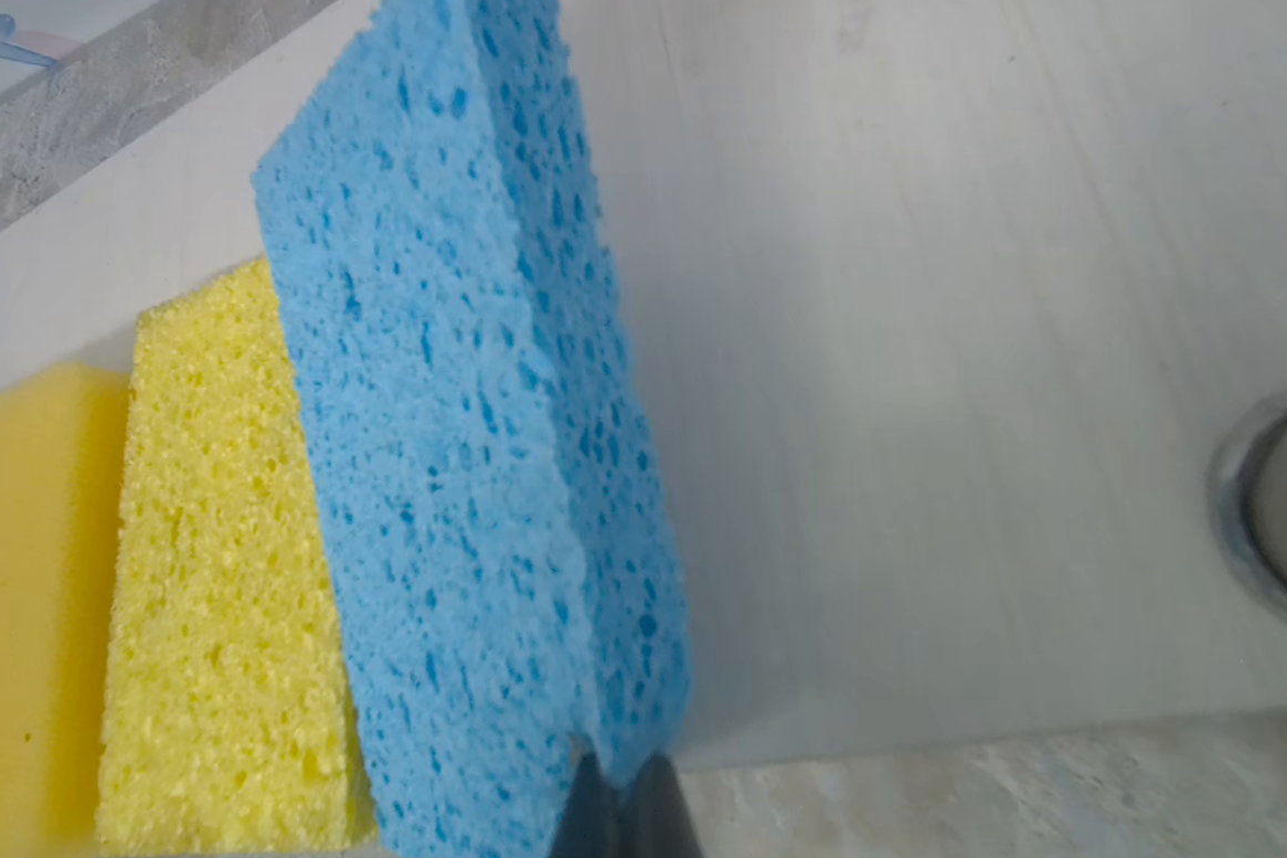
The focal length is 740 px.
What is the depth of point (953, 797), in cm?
16.0
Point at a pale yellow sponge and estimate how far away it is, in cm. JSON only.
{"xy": [229, 766], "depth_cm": 15.0}
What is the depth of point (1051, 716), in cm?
10.2
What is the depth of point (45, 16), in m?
0.46
